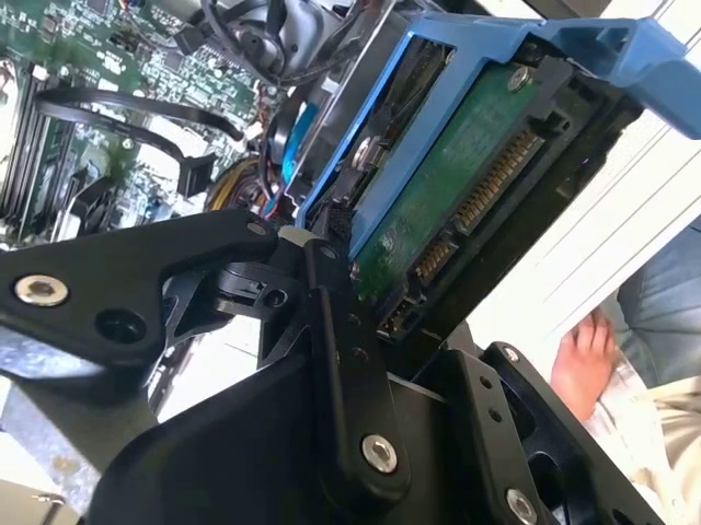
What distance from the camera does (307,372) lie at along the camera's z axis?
0.081m

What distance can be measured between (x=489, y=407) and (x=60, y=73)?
1.217 feet

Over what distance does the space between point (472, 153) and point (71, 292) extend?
0.084 m

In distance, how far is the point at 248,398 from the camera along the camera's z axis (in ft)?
0.231

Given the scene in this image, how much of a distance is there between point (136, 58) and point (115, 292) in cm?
31.6

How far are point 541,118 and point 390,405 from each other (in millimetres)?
62

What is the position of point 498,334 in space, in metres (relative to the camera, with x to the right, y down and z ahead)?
(0.169, 0.082, 0.486)

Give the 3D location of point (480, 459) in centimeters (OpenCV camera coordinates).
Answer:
(2.2, 3.4, 7.4)

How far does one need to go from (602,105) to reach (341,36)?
19.5cm

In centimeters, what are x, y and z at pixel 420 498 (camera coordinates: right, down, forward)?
(1.1, 3.8, 6.9)

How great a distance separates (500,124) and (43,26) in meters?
0.355

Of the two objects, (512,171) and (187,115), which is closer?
(512,171)

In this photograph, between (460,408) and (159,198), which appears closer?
(460,408)

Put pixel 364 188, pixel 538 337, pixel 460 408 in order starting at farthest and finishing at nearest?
pixel 538 337 → pixel 364 188 → pixel 460 408

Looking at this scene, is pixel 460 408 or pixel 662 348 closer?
pixel 460 408

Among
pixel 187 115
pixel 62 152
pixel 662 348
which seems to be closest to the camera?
pixel 187 115

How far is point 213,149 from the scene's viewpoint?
35.1 cm

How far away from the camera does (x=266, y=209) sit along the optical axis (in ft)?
0.963

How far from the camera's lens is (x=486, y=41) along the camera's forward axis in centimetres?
10.9

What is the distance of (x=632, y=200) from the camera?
403 mm

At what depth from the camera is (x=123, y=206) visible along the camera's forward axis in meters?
0.376

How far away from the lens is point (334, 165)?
0.184 m

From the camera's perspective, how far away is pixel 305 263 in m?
0.107
